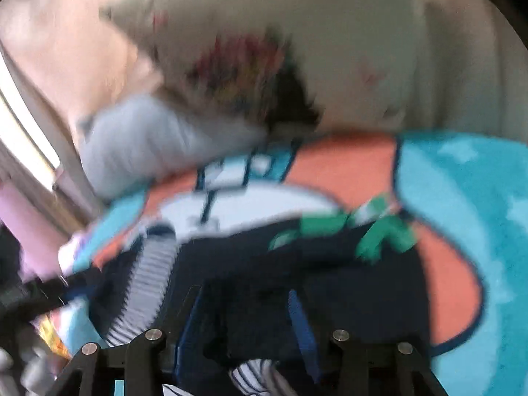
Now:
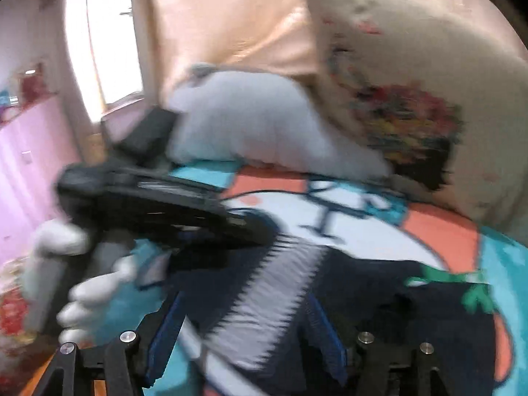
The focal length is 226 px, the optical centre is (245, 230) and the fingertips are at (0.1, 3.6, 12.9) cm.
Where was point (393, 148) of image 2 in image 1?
[248, 104]
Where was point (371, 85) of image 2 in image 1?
[189, 63]
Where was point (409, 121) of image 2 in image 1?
[241, 73]
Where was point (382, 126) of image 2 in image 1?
[228, 90]
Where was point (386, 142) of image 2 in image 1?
[239, 102]
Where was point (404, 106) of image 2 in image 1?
[223, 66]
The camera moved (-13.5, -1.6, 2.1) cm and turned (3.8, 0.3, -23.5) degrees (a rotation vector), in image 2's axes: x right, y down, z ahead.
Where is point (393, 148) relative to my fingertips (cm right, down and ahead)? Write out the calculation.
Same point in image 1: (248, 104)
Lens distortion: too large to triangulate
Estimated depth ≈ 23.8 cm
Right of the camera ≈ 19.7 cm
Down from the camera ≈ -10.9 cm
From the fingertips = (right, down, depth) - fingertips = (19.7, -10.9, 23.8) - (0.1, 3.6, 12.9) = (19.6, -14.5, 10.9) cm
Between the fingers? no
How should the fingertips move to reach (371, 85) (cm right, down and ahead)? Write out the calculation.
Same point in image 1: (189, 63)
Lens distortion: too large to triangulate
Estimated depth ≈ 19.6 cm
Right of the camera ≈ 15.1 cm
Down from the camera ≈ -17.4 cm
From the fingertips = (right, down, depth) - fingertips = (15.1, -17.4, 19.6) - (0.1, 3.6, 12.9) = (15.0, -21.0, 6.7) cm
Between the fingers? no
